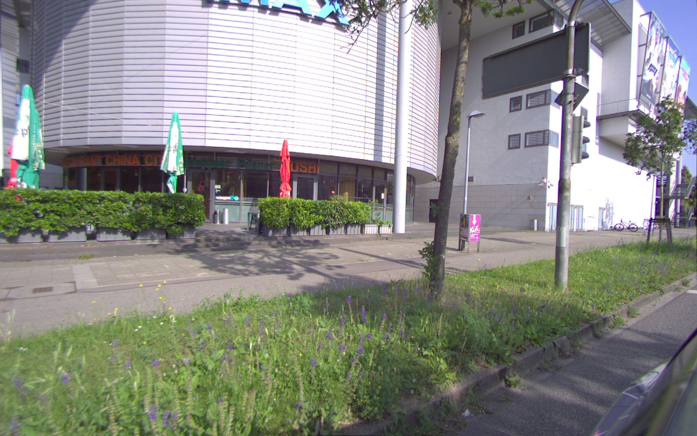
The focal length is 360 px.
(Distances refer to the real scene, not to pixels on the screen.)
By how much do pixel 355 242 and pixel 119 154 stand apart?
12.5m

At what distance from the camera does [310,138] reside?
1666 centimetres

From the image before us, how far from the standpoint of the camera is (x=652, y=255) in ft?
32.2

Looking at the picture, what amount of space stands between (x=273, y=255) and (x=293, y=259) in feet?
2.17

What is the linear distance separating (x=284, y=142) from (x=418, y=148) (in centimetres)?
953

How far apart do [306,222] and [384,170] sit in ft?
36.2

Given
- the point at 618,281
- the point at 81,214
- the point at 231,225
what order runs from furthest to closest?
the point at 231,225, the point at 81,214, the point at 618,281

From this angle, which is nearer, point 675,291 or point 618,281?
point 618,281

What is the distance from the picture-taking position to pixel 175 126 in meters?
13.1

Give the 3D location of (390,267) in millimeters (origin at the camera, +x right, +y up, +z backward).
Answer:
(1067, -1197, -8356)

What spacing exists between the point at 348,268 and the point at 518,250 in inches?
309

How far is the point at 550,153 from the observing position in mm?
26728

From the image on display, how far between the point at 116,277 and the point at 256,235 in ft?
20.9

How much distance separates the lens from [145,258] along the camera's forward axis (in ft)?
27.3

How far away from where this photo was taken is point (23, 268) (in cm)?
690

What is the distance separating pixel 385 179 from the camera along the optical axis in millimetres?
21436

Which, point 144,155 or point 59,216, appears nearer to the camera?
point 59,216

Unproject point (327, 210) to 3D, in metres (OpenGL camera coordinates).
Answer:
(-0.64, 0.12, -13.78)

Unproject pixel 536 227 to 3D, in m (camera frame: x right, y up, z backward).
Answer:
(14.41, -0.99, -26.90)

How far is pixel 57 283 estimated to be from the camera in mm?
5763

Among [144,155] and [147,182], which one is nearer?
[144,155]

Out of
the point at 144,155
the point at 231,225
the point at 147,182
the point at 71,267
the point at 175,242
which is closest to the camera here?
the point at 71,267

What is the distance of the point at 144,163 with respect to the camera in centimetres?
1738
